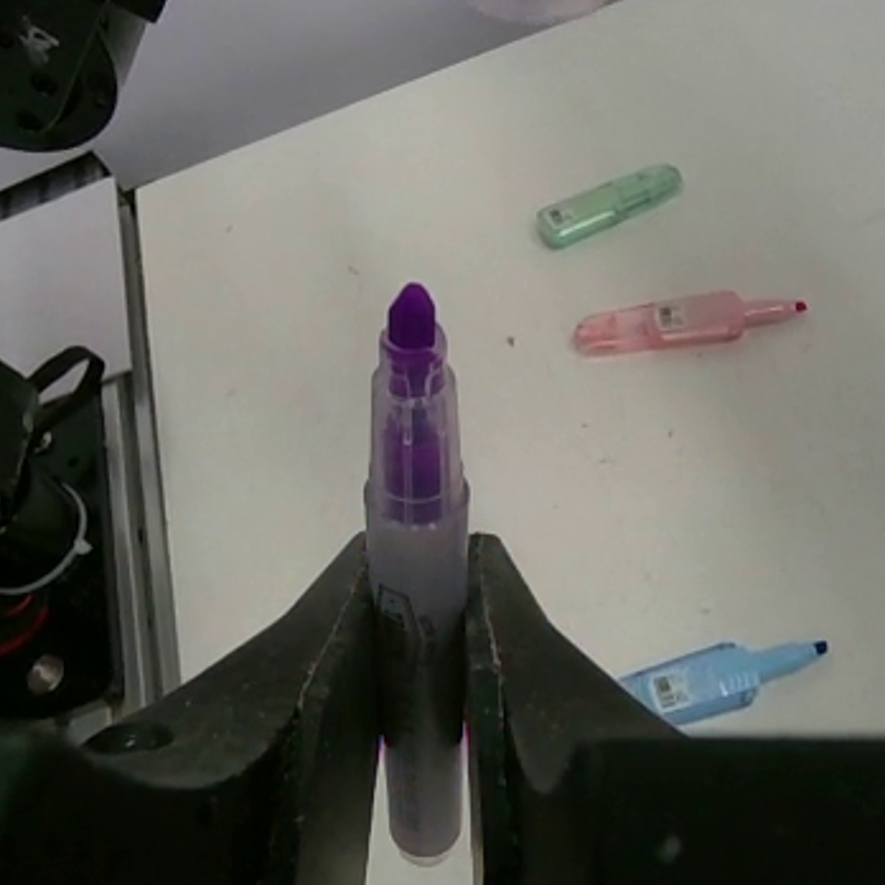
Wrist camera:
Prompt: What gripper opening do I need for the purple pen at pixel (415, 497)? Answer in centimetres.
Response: 1.1

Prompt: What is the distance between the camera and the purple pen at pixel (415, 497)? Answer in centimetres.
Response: 10.3

